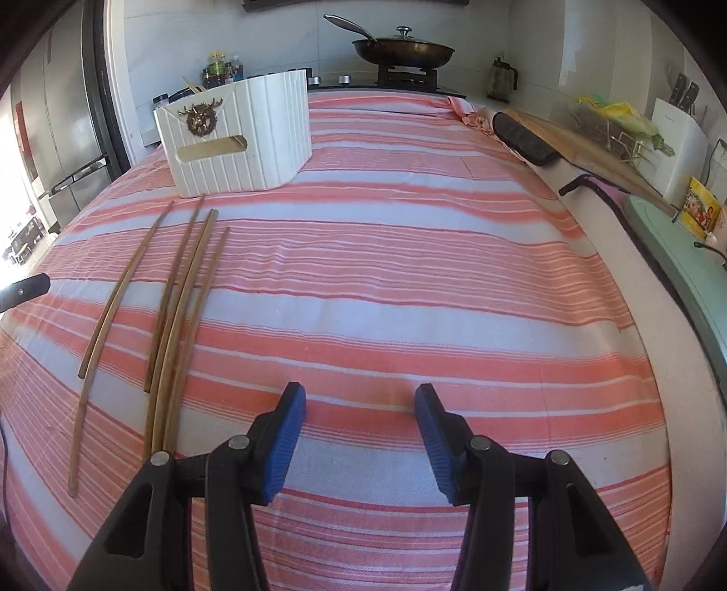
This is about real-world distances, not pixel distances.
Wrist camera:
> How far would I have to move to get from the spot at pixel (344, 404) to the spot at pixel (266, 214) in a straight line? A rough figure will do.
18 centimetres
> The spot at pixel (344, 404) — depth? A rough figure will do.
12 centimetres
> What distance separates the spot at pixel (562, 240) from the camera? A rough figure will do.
19 centimetres
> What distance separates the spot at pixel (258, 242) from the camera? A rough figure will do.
20 centimetres
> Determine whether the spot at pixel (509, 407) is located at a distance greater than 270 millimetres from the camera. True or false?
false
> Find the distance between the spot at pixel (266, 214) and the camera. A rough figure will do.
23 centimetres
